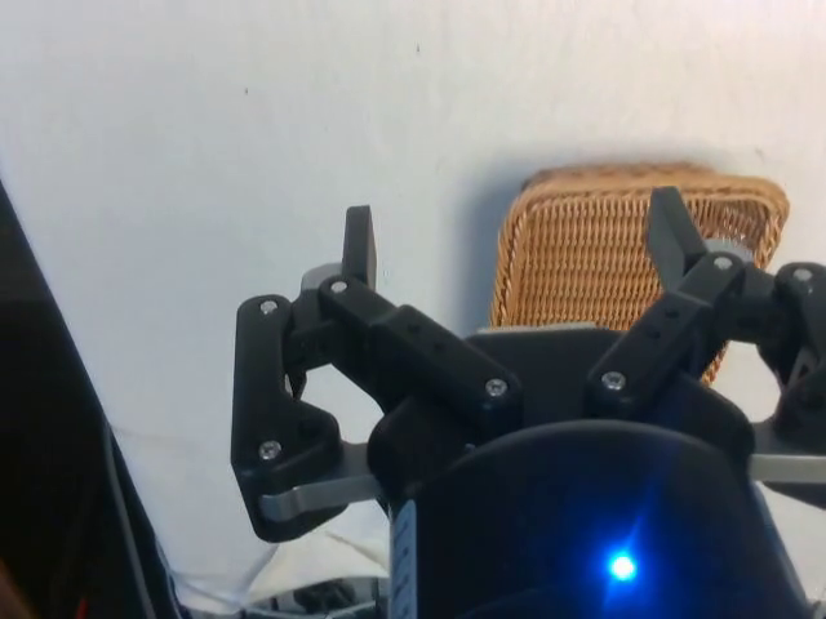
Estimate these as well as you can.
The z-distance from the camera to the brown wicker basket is 584 mm.
